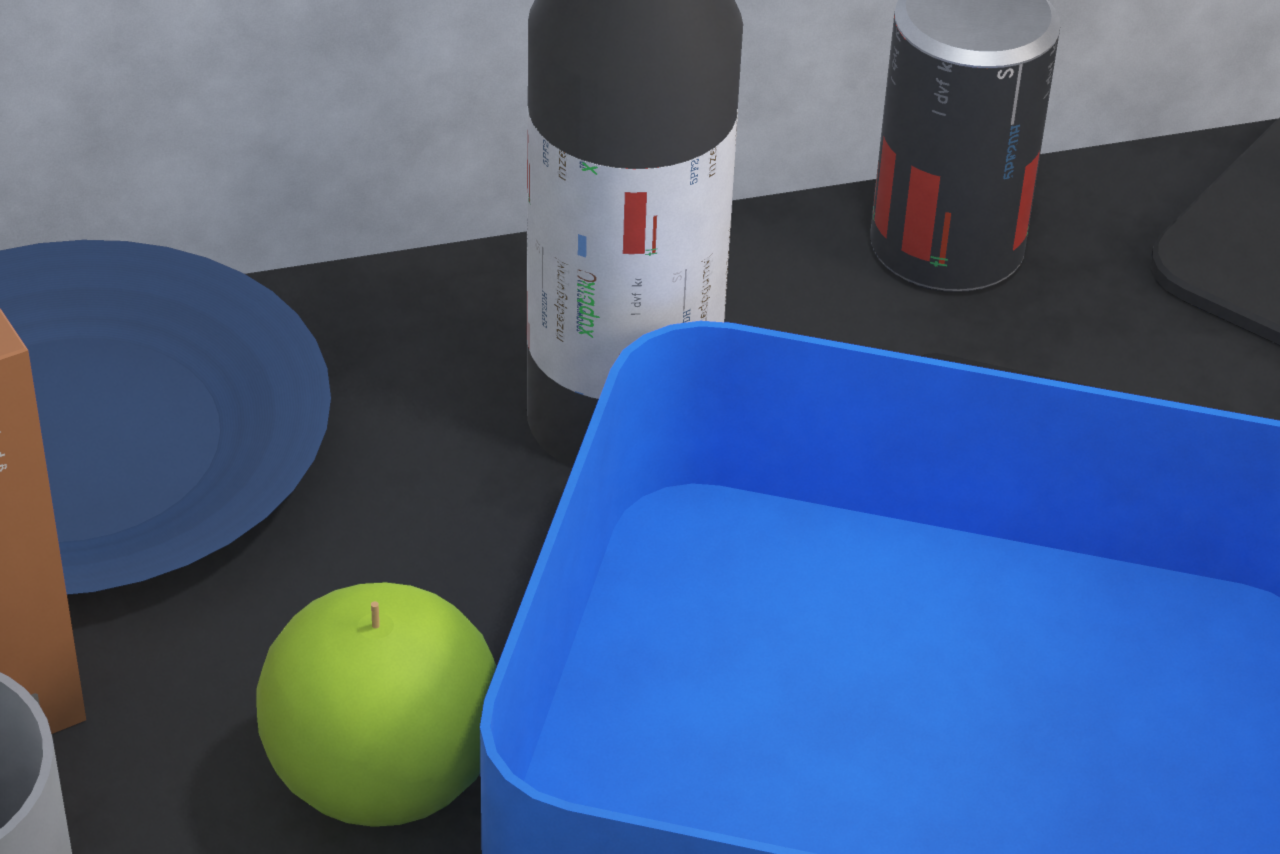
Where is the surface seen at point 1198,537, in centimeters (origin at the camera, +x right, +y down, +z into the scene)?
(20.7, 4.1, 103.3)

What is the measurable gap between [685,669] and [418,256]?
26.0cm

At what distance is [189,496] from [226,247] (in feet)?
1.301

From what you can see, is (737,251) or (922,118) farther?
(737,251)

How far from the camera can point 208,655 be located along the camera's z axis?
1.005 metres

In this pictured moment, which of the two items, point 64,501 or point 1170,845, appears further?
point 64,501

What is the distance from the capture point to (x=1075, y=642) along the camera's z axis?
3.341 feet

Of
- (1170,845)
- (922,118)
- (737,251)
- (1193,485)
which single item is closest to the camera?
(1170,845)

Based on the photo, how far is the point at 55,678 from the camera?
37.74 inches

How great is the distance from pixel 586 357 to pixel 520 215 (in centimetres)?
44.2

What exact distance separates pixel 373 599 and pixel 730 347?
18.1 cm

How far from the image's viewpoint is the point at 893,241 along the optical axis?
45.74 inches

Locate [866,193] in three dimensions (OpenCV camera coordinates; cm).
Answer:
(9.9, -10.2, 121.8)

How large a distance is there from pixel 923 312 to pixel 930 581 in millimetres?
160

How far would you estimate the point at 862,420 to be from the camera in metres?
1.035

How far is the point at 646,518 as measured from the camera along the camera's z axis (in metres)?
1.059

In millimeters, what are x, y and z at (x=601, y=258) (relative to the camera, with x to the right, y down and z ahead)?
(-14, -61, 1008)

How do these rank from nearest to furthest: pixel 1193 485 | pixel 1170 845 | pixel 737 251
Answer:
pixel 1170 845 → pixel 1193 485 → pixel 737 251

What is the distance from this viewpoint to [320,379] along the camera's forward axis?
3.565 ft

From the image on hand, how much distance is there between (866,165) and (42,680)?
0.689 m

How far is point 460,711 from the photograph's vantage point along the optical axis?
911 millimetres

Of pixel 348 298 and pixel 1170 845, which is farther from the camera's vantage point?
pixel 348 298

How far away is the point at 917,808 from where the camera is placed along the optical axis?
0.958m
